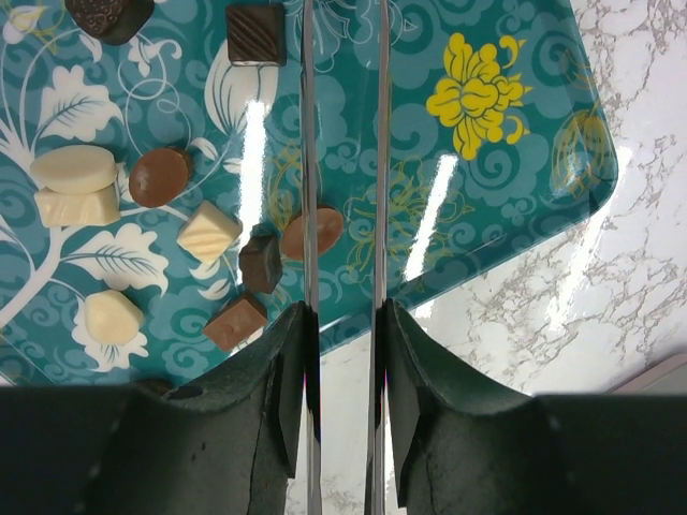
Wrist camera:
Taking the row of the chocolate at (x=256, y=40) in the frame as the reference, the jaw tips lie below it.
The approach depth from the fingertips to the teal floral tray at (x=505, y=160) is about 11 centimeters.
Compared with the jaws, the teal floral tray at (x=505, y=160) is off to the right.
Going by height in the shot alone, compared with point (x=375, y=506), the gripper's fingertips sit higher.
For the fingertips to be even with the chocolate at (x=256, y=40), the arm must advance 12 centimeters.
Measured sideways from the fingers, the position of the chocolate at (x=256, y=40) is 4 centimeters to the left.
